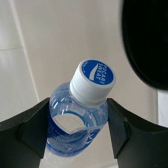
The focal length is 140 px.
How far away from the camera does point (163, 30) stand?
1.010ft

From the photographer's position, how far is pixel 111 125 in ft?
0.428

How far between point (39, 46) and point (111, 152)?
621 mm

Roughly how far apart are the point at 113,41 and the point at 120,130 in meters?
0.525

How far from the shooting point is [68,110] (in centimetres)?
11.1

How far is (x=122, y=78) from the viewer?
61.7cm

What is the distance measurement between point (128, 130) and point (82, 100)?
0.039 m

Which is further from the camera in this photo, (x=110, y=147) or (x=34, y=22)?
(x=110, y=147)

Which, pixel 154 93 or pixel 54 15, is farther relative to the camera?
pixel 154 93

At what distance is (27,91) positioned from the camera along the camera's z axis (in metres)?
0.564

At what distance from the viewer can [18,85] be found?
553 mm

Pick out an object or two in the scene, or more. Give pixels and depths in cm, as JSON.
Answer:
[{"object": "bottle", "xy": [79, 115], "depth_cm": 11.1}, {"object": "bin", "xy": [163, 45], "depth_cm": 31.4}]

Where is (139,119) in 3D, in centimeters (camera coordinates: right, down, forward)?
(3.6, 2.3, 8.7)

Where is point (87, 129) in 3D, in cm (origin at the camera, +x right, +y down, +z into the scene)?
(0.3, 3.8, 11.4)

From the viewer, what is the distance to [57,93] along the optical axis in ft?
0.404

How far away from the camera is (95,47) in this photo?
0.564 m

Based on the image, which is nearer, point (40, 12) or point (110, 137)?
point (40, 12)

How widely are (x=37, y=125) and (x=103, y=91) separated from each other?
0.177ft
